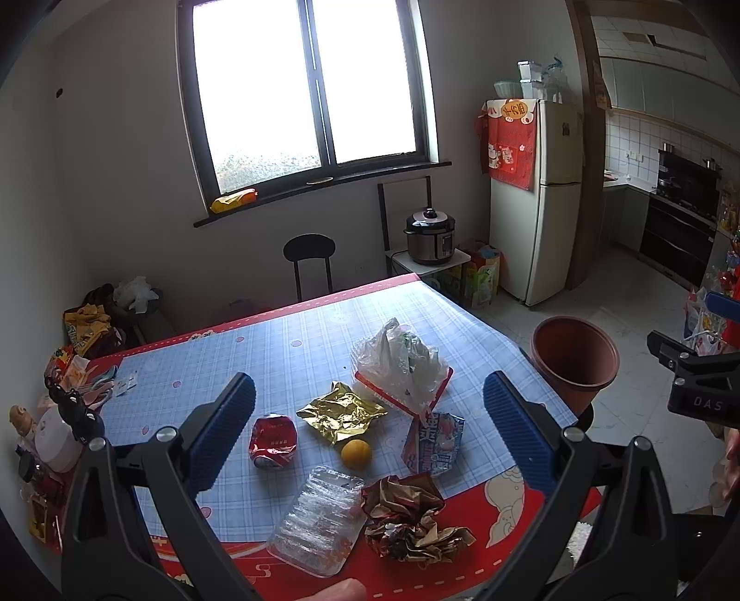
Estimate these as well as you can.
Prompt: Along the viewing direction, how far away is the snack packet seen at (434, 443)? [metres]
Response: Depth: 0.404 metres.

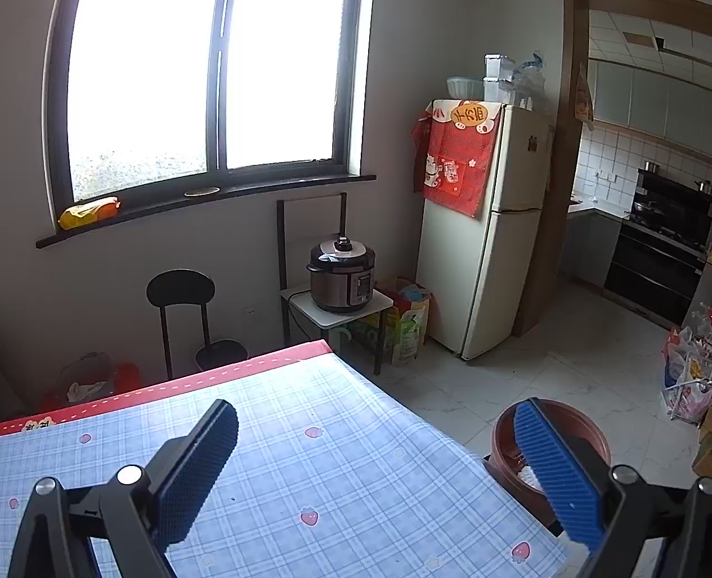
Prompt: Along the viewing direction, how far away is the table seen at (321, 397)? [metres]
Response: Depth: 0.614 metres.

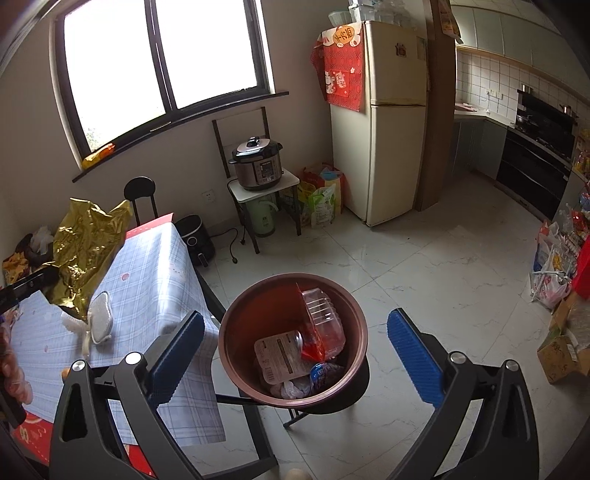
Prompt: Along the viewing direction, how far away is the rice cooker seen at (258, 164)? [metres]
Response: Depth: 1.148 metres.

